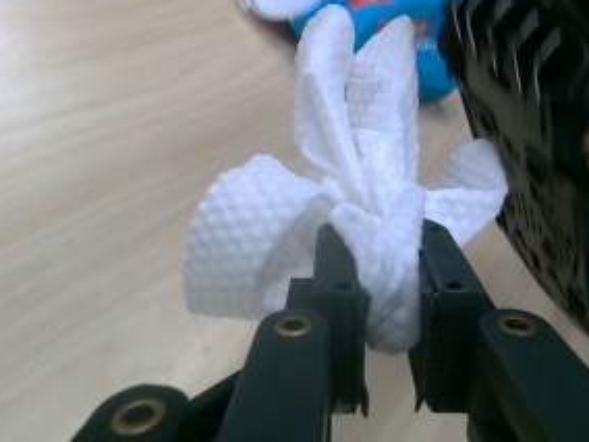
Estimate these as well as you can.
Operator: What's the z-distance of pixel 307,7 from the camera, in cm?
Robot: around 31.5 centimeters
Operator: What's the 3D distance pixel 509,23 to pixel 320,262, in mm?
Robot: around 76 millimeters
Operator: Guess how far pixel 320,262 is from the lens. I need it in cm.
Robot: around 8.7 centimeters
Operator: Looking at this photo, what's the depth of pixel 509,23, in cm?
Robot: around 10.5 centimeters
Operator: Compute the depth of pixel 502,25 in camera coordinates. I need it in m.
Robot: around 0.107 meters
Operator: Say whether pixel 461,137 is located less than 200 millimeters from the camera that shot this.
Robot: nope
